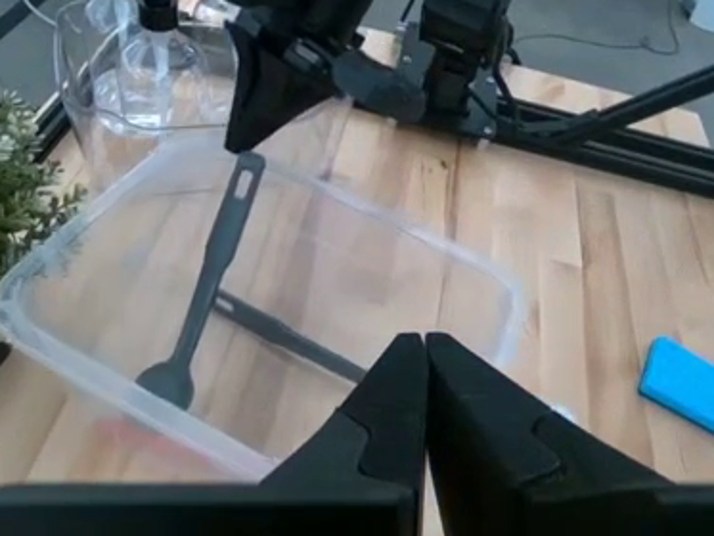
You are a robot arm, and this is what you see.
| estimated depth of the spot at (435, 192) | 25 inches |
| further back: the spot at (443, 393) or the spot at (301, 362) | the spot at (301, 362) |
| the spot at (439, 454) depth value | 4 inches |
| the spot at (175, 46) observed depth | 20 inches |
| nearer the camera, the spot at (414, 324) or the spot at (540, 37) | the spot at (414, 324) |
| the spot at (443, 393) ↔ the spot at (175, 46) distance | 19 inches |
